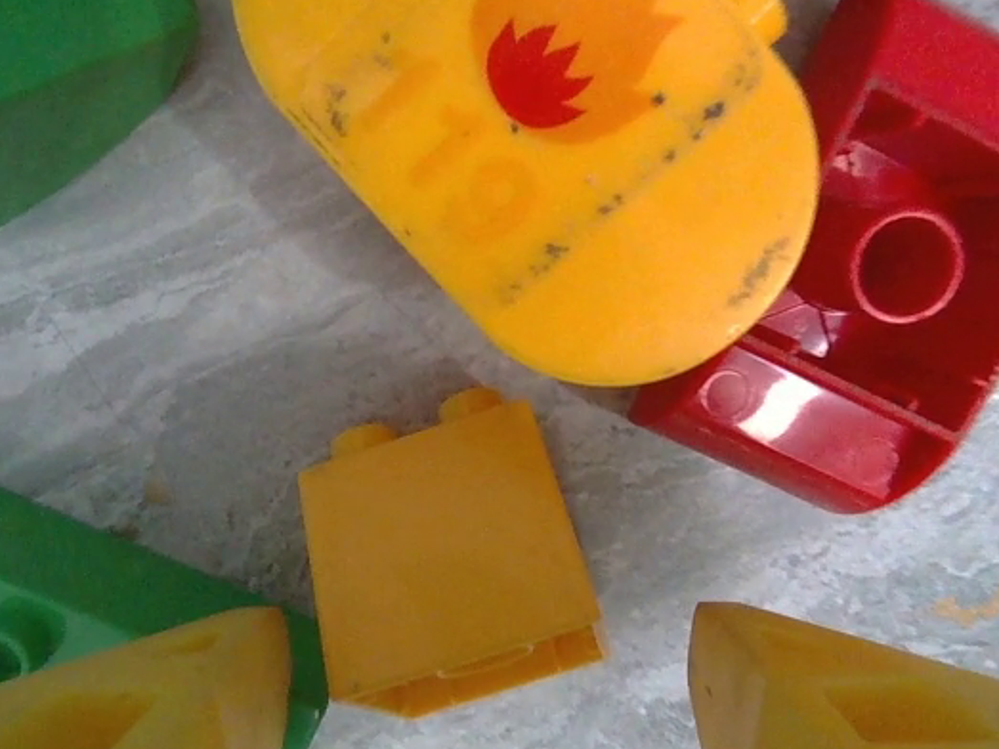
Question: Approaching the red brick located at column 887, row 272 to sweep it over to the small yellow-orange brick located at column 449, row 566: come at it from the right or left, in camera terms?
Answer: right

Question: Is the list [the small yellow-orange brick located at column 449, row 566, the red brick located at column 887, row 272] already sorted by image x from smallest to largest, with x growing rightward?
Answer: yes

